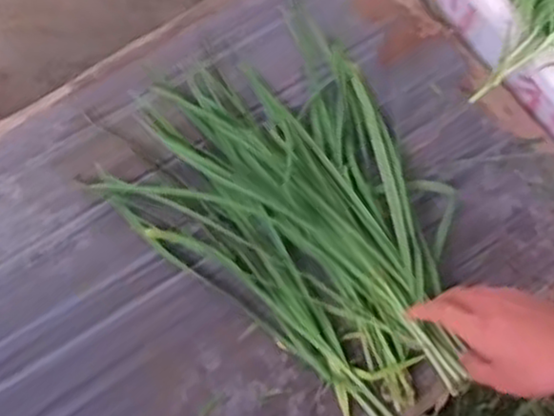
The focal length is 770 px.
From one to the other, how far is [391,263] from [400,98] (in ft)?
0.533

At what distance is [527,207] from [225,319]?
0.907 ft

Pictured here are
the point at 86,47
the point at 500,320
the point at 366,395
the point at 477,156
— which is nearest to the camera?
the point at 500,320

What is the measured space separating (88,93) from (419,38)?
0.309 metres

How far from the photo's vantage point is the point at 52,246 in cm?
65.4

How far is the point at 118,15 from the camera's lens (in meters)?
1.069

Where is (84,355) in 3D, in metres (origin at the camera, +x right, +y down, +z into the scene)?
(-0.157, 0.120, 0.622)

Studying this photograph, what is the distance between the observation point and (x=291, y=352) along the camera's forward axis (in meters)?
0.613

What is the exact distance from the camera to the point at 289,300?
616mm

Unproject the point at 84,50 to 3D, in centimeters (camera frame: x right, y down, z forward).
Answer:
(-26.4, -21.6, 105.2)

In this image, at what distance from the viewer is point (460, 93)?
27.59 inches

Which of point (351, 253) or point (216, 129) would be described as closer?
point (351, 253)

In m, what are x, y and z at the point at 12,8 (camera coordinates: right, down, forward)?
(-0.373, -0.282, 1.084)

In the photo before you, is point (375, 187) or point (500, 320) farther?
point (375, 187)

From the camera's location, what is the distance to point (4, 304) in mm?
639

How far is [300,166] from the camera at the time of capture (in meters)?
0.650

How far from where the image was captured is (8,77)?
1.038 m

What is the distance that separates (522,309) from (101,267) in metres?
0.340

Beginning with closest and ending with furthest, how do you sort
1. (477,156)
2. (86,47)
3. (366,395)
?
1. (366,395)
2. (477,156)
3. (86,47)

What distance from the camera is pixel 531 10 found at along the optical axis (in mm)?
624

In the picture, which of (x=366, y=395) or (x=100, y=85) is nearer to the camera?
(x=366, y=395)

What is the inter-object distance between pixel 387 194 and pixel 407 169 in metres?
0.048

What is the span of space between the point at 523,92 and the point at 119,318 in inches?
16.07
